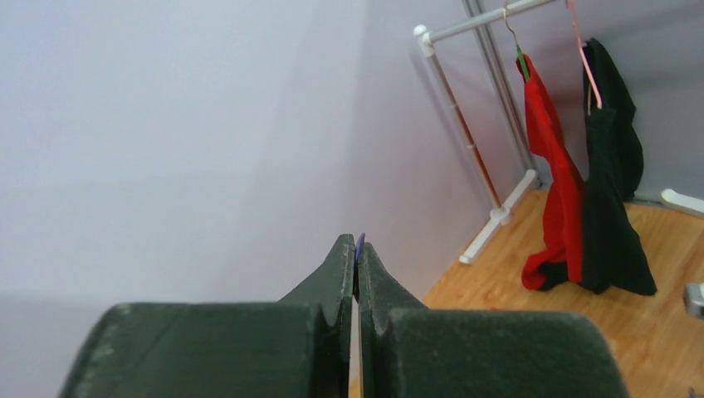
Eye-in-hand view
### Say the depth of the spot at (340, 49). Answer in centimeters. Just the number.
70.1

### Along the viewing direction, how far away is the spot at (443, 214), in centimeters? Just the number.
92.6

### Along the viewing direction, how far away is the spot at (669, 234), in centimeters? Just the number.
73.0

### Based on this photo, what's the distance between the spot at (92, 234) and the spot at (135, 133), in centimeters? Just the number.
16.4

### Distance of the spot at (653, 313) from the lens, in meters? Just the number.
0.634

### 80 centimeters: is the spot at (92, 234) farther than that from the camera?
Nope

